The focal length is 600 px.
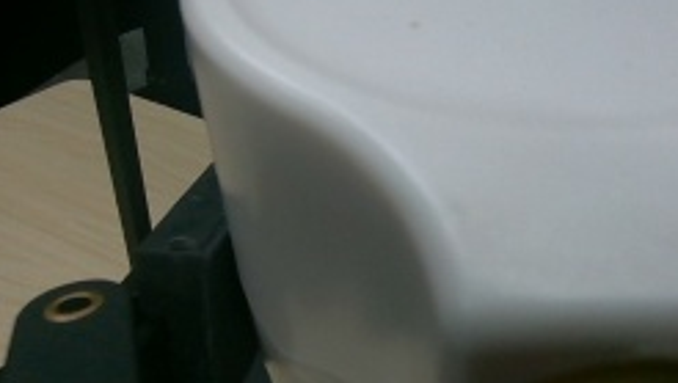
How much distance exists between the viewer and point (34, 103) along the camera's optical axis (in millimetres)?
567

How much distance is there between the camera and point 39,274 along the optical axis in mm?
394

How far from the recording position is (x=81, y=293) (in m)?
0.078

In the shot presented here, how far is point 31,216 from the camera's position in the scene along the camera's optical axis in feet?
1.434

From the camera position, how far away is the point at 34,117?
545 mm

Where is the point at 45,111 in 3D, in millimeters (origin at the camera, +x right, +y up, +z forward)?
(-259, 72, 555)

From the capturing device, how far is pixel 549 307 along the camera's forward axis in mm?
44

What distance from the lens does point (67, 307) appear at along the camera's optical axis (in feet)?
0.251

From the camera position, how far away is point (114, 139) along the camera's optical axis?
20.9 cm

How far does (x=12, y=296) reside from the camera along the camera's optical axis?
0.379 metres

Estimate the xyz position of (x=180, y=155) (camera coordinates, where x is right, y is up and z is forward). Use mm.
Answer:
(-129, 30, 507)
